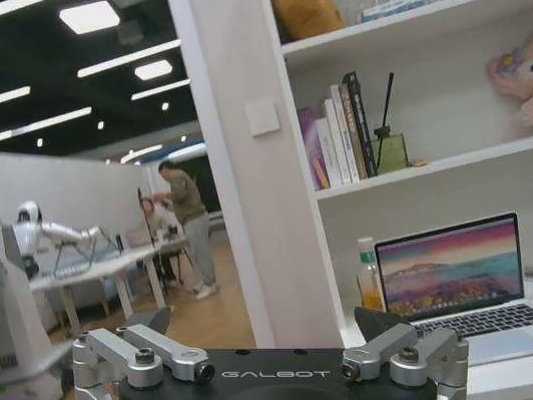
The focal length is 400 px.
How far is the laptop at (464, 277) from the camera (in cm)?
79.7
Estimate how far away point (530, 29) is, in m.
1.05
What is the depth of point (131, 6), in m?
4.42
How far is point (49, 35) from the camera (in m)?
4.55
